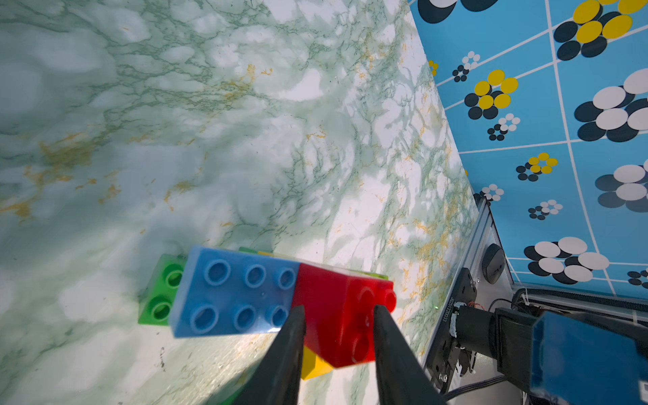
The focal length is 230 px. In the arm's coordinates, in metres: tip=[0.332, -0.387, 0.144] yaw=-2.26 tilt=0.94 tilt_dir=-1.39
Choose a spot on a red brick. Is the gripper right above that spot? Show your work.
Red brick: at (336, 315)
Going straight down, the gripper lands at: (334, 318)
Error right in the picture ≈ -0.004 m
Error up in the picture ≈ 0.003 m
Picture right, in the arm's axes = (cos(yaw), sin(yaw)) = (cos(-2.26), sin(-2.26)) = (-0.636, -0.772)
Picture up, in the arm's axes = (-sin(yaw), cos(yaw)) = (0.772, -0.636)
Move = error right * picture right + error up * picture up = -0.004 * (-0.636, -0.772) + 0.003 * (0.772, -0.636) = (0.005, 0.001) m
New position = tip + move = (0.332, -0.387) + (0.005, 0.001) = (0.337, -0.386) m
Length of the move = sqrt(0.005^2 + 0.001^2) = 0.005 m
Lined up (within 0.02 m)? 0.005 < 0.02, so yes
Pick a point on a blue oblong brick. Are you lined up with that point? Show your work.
Blue oblong brick: at (235, 294)
Going straight down, the gripper lands at: (334, 318)
Error right in the picture ≈ -0.033 m
Error up in the picture ≈ 0.010 m
Picture right, in the arm's axes = (cos(yaw), sin(yaw)) = (cos(-2.26), sin(-2.26)) = (-0.636, -0.772)
Picture up, in the arm's axes = (-sin(yaw), cos(yaw)) = (0.772, -0.636)
Move = error right * picture right + error up * picture up = -0.033 * (-0.636, -0.772) + 0.010 * (0.772, -0.636) = (0.029, 0.019) m
New position = tip + move = (0.332, -0.387) + (0.029, 0.019) = (0.361, -0.368) m
Length of the move = sqrt(0.029^2 + 0.019^2) = 0.035 m
Lined up (within 0.02 m)? 0.035 >= 0.02, so no
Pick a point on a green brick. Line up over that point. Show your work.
Green brick: at (161, 291)
Going straight down, the gripper lands at: (334, 318)
Error right in the picture ≈ -0.053 m
Error up in the picture ≈ 0.004 m
Picture right, in the arm's axes = (cos(yaw), sin(yaw)) = (cos(-2.26), sin(-2.26)) = (-0.636, -0.772)
Picture up, in the arm's axes = (-sin(yaw), cos(yaw)) = (0.772, -0.636)
Move = error right * picture right + error up * picture up = -0.053 * (-0.636, -0.772) + 0.004 * (0.772, -0.636) = (0.037, 0.038) m
New position = tip + move = (0.332, -0.387) + (0.037, 0.038) = (0.369, -0.349) m
Length of the move = sqrt(0.037^2 + 0.038^2) = 0.053 m
Lined up to begin with (within 0.02 m)? 0.053 >= 0.02, so no
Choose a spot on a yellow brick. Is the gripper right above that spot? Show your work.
Yellow brick: at (312, 365)
Going straight down, the gripper lands at: (334, 318)
Error right in the picture ≈ 0.063 m, after correcting for the viewing angle (in raw pixels, the point is left of the landing spot)
Error up in the picture ≈ -0.071 m
Picture right, in the arm's axes = (cos(yaw), sin(yaw)) = (cos(-2.26), sin(-2.26)) = (-0.636, -0.772)
Picture up, in the arm's axes = (-sin(yaw), cos(yaw)) = (0.772, -0.636)
Move = error right * picture right + error up * picture up = 0.063 * (-0.636, -0.772) + (-0.071) * (0.772, -0.636) = (-0.095, -0.003) m
New position = tip + move = (0.332, -0.387) + (-0.095, -0.003) = (0.237, -0.390) m
Length of the move = sqrt((-0.095)^2 + (-0.003)^2) = 0.095 m
Lined up (within 0.02 m)? 0.095 >= 0.02, so no
